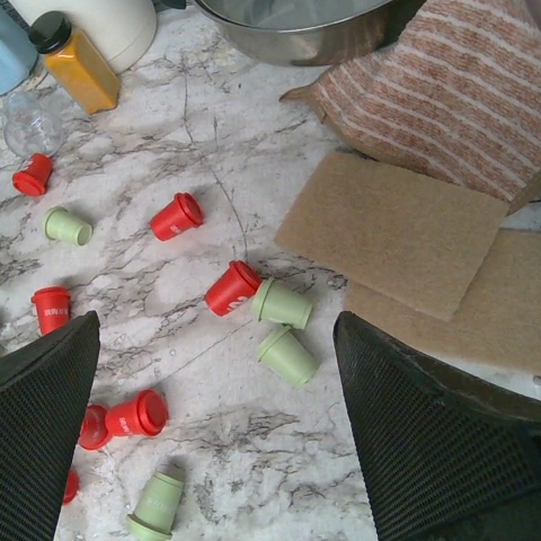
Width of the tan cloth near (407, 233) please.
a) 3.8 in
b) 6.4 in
a)
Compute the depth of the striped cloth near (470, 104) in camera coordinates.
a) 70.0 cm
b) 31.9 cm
b)
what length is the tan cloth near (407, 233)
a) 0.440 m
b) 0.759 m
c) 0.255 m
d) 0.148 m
d)
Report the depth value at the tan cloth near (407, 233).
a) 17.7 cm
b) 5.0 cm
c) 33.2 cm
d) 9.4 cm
c)
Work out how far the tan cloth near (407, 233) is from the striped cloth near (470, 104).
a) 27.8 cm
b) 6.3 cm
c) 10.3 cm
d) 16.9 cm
c)
